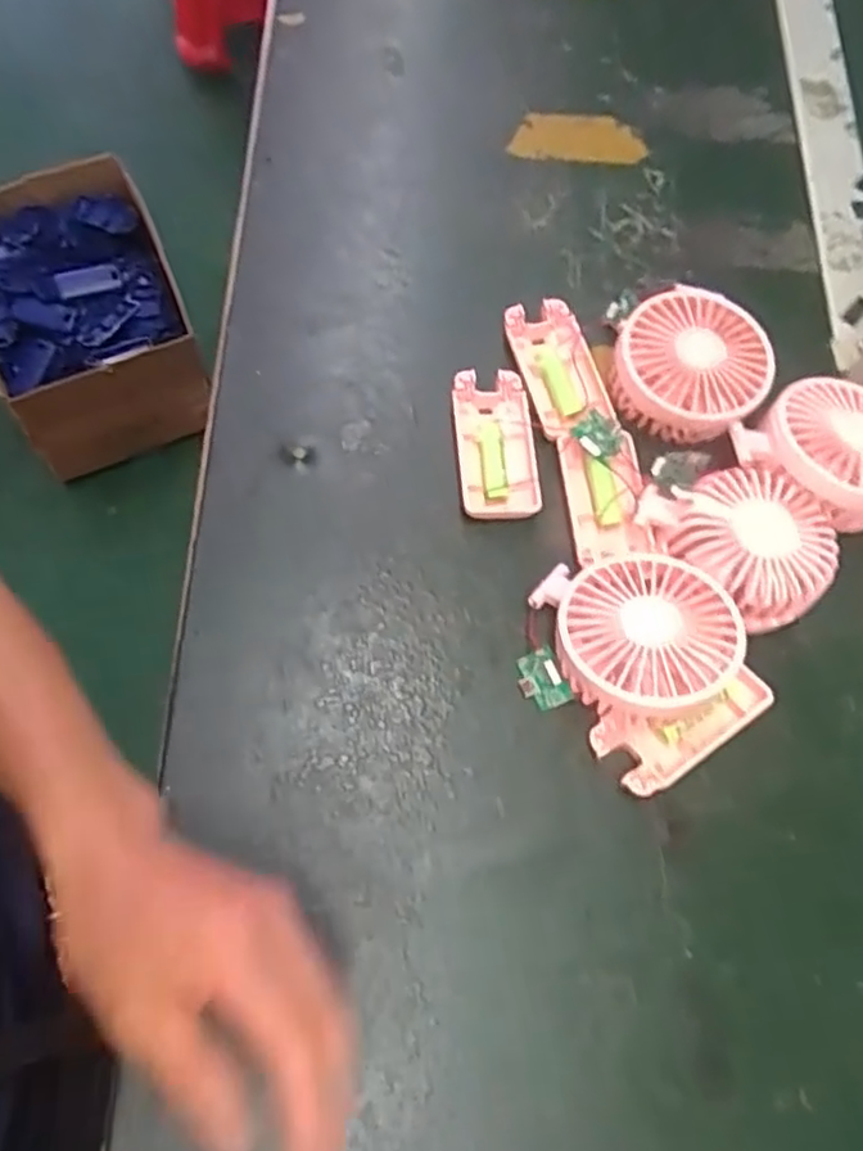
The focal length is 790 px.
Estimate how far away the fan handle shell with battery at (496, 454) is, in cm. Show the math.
Edge pixels: (500, 369), (515, 520)
Physical span ~ 9.0 cm
Span in pixels = sqrt((515 - 500)**2 + (520 - 369)**2) = 152 px
Distance = focal length * physical span / span in pixels = 790 * 9.0 / 152 = 46.8 cm
